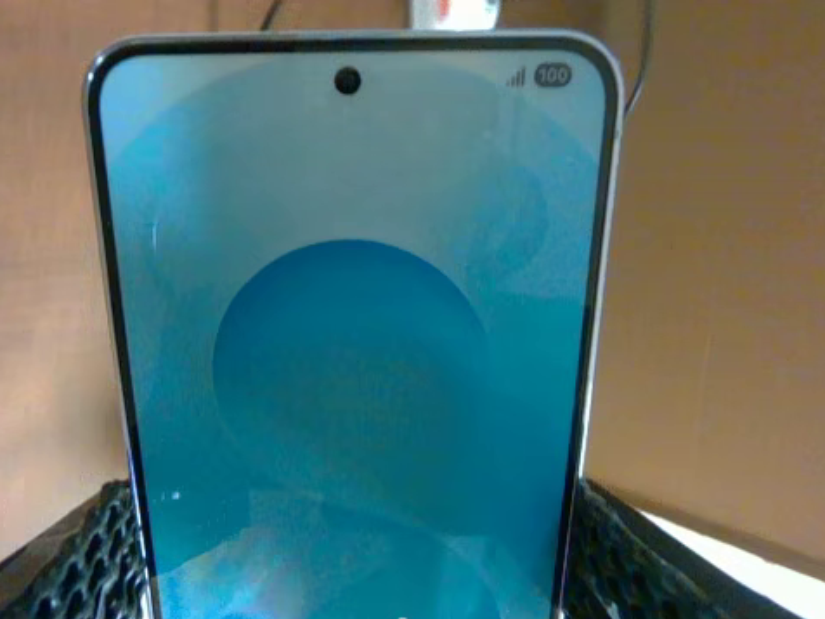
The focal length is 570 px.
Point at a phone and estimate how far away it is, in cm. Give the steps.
Position in the image: (354, 179)
Opposite edges: (113, 330), (595, 326)
Span in pixels = sqrt((595 - 113)^2 + (330 - 326)^2) = 482 px
Physical span: about 7.0 cm
Depth = focal length * physical span / span in pixels = 570 * 7.0 / 482 = 8.3 cm
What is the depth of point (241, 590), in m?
0.094
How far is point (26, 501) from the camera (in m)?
0.298
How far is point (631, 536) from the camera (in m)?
0.072
